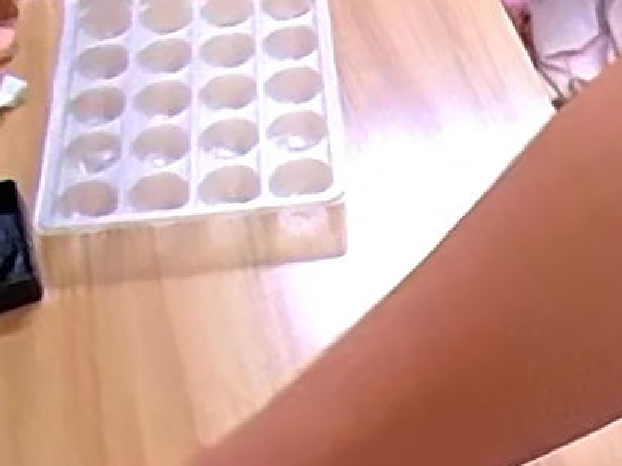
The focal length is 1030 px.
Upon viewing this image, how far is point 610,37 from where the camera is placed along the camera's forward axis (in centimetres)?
108.3

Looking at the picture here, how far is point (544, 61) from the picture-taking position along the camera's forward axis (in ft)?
3.525

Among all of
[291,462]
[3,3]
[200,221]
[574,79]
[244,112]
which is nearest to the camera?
[291,462]

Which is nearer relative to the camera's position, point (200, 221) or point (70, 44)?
point (200, 221)

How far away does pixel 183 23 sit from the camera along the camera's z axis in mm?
663

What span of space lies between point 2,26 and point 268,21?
17.5 centimetres

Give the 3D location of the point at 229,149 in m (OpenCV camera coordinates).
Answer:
(-0.047, -0.049, 0.599)

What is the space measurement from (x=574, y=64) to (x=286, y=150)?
0.577 meters

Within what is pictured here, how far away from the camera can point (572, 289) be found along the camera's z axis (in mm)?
354

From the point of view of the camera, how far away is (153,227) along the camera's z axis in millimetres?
555

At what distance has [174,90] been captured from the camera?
2.061 feet

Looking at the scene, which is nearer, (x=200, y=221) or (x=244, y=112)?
(x=200, y=221)

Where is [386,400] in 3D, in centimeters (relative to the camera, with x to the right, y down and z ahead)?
(2.7, 5.9, 36.7)

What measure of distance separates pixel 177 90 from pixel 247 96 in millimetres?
44

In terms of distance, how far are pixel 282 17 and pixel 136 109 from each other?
0.115 m

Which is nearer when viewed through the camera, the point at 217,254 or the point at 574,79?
the point at 217,254

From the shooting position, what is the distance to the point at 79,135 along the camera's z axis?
1.983ft

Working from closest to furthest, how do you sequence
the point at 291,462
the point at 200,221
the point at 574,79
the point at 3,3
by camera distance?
the point at 291,462 → the point at 200,221 → the point at 3,3 → the point at 574,79

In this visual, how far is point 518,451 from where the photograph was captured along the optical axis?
37.0 cm

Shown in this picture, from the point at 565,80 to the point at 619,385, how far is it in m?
0.769

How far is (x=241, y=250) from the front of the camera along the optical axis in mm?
573

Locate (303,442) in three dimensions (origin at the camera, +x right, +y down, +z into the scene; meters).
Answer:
(-0.003, 0.076, 0.376)

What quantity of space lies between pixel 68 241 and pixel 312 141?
0.147m
